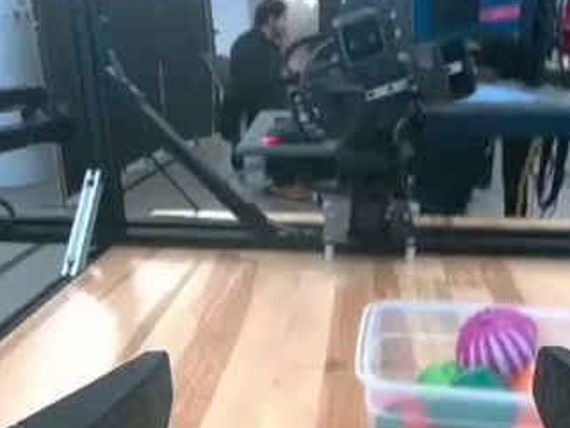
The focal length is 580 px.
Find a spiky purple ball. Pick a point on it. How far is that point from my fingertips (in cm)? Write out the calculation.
Where the fingertips would meet: at (355, 371), depth ≈ 10.9 cm
Spiky purple ball: at (497, 339), depth ≈ 38.2 cm
Forward = object depth - fingertip depth = 38.2 - 10.9 = 27.3 cm
Right of the fingertips ≈ 12.0 cm
Down from the fingertips ≈ 2.6 cm
Distance = sqrt(forward^2 + right^2 + down^2) = sqrt(27.3^2 + 12.0^2 + 2.6^2) = 29.9 cm
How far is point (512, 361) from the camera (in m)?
0.379
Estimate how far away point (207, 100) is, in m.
4.559
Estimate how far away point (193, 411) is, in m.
0.456
